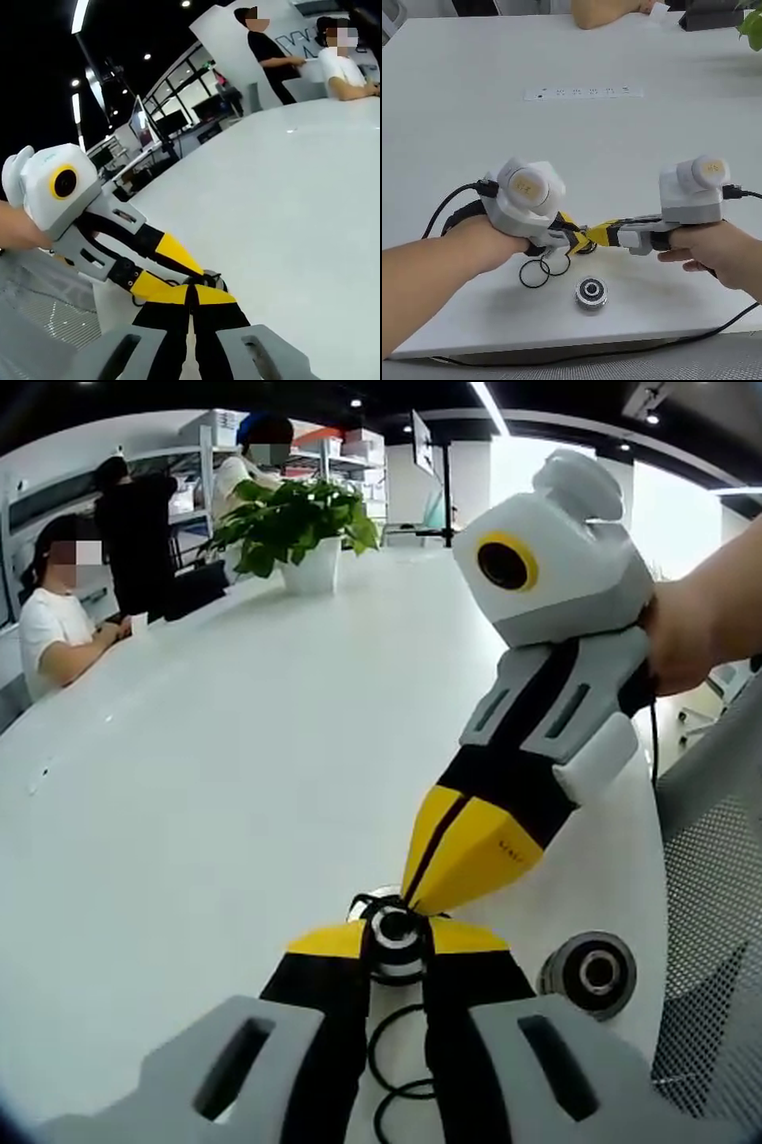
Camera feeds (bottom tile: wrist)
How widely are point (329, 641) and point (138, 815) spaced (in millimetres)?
316

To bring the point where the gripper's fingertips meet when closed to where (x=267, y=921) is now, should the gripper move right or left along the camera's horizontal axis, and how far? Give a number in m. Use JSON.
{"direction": "left", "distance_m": 0.072}

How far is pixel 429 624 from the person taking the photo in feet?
1.479

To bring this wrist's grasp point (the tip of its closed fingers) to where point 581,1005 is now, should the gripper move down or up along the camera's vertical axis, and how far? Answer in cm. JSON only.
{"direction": "down", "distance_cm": 3.2}

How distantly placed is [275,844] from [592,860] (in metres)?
0.179

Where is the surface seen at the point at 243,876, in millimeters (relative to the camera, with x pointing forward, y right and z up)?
(168, -77, -62)

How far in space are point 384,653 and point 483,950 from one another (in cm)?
33.9

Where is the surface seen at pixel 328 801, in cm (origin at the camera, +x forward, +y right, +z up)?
(20.5, -3.3, -2.4)

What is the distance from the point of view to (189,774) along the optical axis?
0.787 feet

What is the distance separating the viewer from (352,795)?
208 mm

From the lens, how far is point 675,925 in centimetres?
12.0

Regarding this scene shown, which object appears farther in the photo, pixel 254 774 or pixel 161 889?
pixel 254 774

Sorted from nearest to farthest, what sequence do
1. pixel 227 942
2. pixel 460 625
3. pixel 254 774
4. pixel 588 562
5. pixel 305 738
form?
pixel 588 562, pixel 227 942, pixel 254 774, pixel 305 738, pixel 460 625

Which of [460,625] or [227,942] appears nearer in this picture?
[227,942]

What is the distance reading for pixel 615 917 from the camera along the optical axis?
0.125m

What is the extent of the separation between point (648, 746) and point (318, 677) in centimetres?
32.6

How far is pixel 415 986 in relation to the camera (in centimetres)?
11.7

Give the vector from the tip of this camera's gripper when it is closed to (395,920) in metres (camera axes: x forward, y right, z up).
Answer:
(0.006, -0.010, 0.000)

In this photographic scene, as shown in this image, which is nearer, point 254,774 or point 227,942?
point 227,942

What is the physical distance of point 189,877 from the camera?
168 mm

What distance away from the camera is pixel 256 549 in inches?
23.00

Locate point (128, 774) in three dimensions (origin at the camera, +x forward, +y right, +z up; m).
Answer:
(0.250, -0.239, -0.009)

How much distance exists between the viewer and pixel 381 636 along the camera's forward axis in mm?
419

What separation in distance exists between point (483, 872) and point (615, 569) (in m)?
0.118

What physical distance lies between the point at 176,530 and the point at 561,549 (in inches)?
116.74

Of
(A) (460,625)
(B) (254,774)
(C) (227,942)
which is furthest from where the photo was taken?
(A) (460,625)

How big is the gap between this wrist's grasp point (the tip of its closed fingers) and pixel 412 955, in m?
0.012
